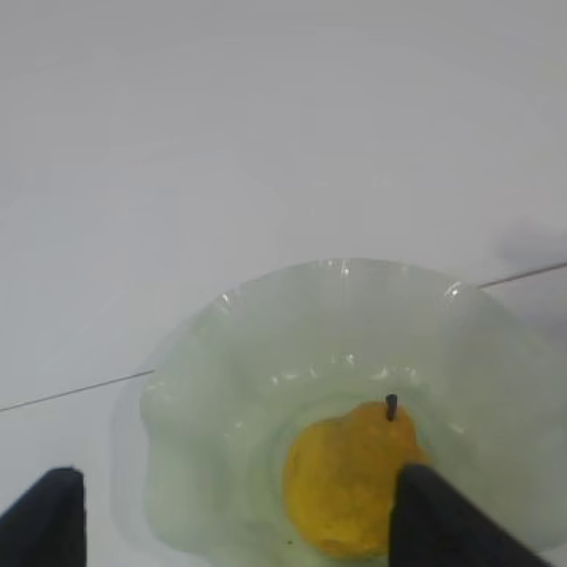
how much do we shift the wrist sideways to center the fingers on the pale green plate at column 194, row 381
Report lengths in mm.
21 millimetres left
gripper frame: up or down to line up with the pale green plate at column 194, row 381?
Down
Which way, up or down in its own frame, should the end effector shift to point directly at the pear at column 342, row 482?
Down
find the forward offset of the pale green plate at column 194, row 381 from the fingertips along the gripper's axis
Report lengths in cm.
About 26.6 centimetres
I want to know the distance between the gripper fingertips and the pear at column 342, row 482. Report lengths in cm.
About 21.8 centimetres
